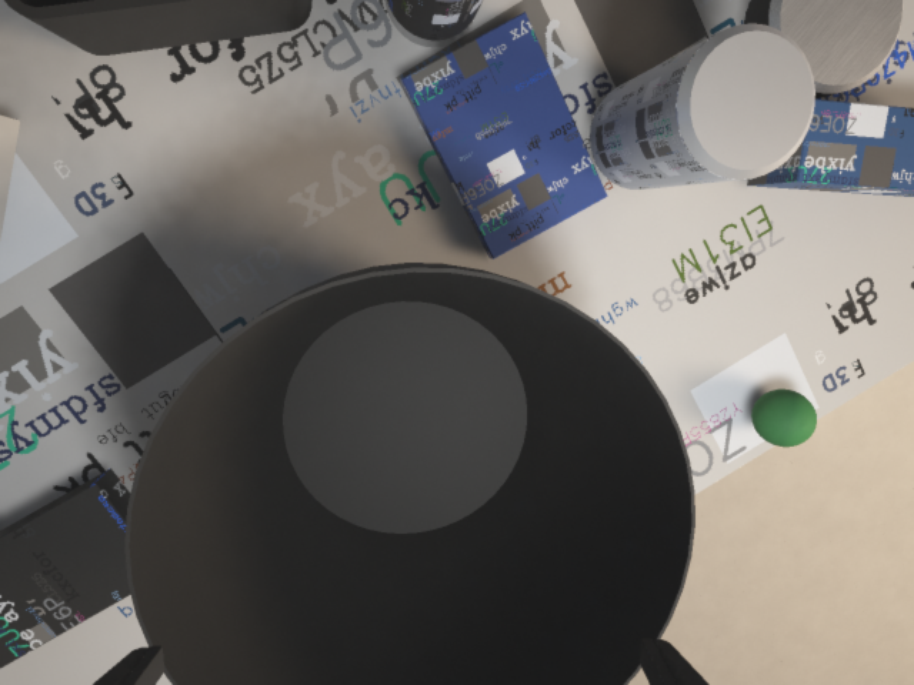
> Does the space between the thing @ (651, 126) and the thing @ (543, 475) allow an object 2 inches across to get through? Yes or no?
yes
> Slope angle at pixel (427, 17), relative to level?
roughly 90 degrees
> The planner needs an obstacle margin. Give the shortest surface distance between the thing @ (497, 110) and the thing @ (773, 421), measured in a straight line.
roughly 7 inches
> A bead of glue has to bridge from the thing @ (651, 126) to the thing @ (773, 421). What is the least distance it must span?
roughly 6 inches
